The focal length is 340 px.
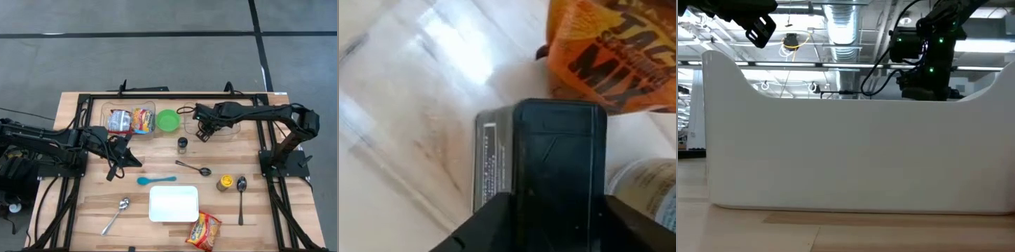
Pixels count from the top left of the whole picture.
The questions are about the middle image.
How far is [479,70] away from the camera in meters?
0.186

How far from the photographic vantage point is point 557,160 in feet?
0.335

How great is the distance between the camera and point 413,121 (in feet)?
0.592

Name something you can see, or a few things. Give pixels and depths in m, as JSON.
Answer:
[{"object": "small black-capped container", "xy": [550, 194], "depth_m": 0.101}]

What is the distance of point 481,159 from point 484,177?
12mm

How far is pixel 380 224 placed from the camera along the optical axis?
0.177 meters

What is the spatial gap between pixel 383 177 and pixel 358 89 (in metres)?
0.046

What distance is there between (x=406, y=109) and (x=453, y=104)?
24mm

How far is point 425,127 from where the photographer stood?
18.1 centimetres

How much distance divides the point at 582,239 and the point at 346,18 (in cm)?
15.5

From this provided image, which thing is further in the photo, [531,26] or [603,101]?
[531,26]

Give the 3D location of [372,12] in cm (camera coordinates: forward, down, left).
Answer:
(17.8, -5.7, 6.8)

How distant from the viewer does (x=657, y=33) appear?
10.1 centimetres

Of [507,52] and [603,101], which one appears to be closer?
[603,101]

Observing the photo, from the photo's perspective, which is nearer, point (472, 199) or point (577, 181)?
point (577, 181)

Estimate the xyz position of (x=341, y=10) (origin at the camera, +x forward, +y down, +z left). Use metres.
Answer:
(0.176, -0.057, 0.082)

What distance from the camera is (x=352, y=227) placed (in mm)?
175

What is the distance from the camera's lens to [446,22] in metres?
0.184
